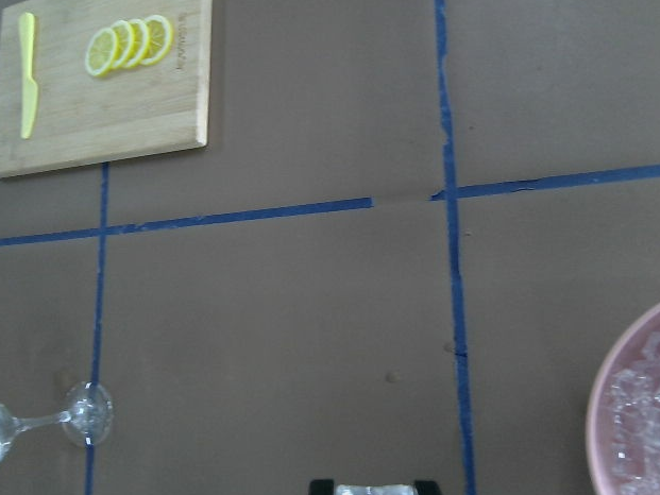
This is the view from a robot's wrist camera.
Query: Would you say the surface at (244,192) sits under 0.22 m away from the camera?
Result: No
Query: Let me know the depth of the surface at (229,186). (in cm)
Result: It's 51.8 cm away.
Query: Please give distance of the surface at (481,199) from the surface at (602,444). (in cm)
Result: Estimated: 20.5 cm.
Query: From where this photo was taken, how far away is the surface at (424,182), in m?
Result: Its depth is about 0.443 m.
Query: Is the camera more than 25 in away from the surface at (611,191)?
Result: No
